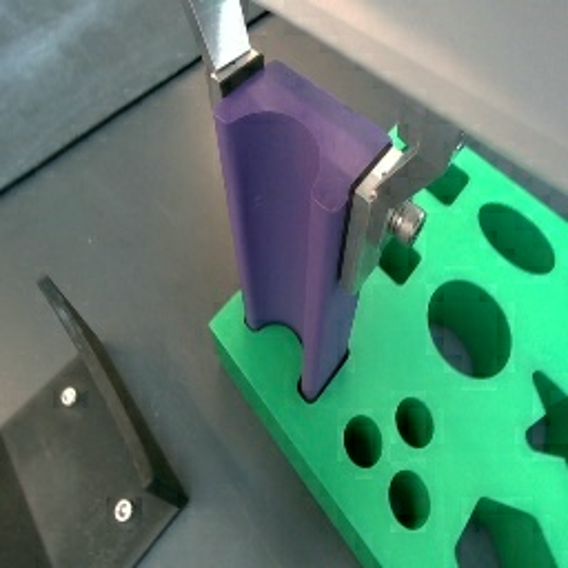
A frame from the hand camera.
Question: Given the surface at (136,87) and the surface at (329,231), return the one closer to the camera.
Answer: surface at (329,231)

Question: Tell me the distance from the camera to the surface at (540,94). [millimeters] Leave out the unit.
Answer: 60

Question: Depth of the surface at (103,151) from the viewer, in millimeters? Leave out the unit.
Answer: 358

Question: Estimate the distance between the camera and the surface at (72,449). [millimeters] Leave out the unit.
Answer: 232

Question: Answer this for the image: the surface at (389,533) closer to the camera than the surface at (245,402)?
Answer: yes

